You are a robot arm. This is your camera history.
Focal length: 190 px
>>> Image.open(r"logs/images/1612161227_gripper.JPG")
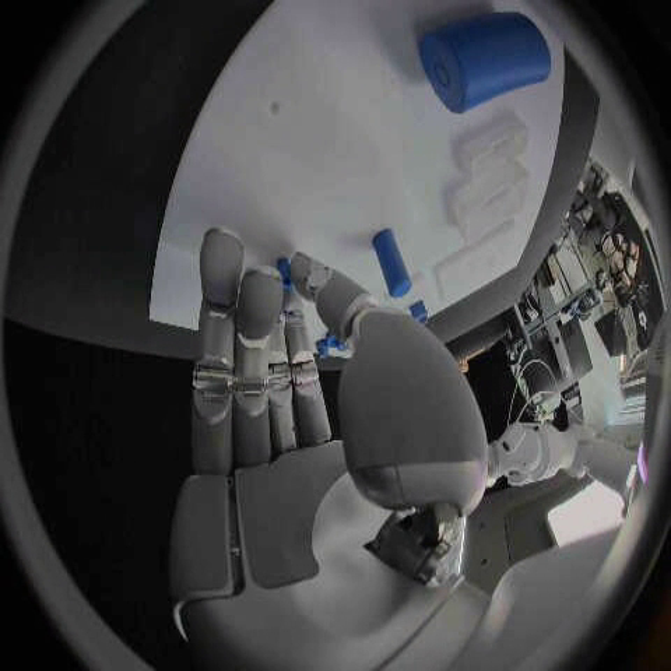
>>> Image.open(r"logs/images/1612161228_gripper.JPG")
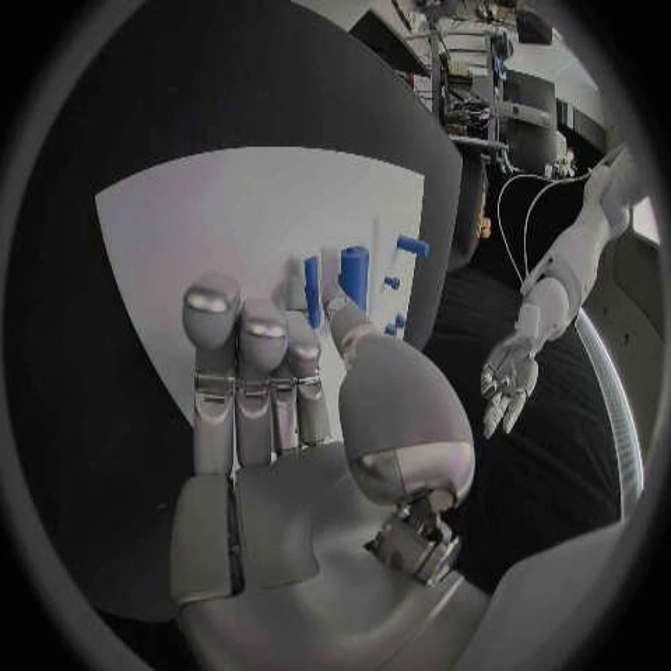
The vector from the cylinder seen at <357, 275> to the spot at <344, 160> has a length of 0.085 m.
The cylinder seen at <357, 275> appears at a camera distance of 0.154 m.
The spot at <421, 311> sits 0.490 m from the camera.
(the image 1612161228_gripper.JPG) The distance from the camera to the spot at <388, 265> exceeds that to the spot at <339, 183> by 0.101 m.
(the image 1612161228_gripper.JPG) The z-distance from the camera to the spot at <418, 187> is 0.253 m.
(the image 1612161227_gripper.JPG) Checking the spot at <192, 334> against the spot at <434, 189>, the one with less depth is the spot at <434, 189>.
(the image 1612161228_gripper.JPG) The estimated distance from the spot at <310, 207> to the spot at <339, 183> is 0.037 m.
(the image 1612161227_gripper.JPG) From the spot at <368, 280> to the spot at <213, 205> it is 0.144 m.
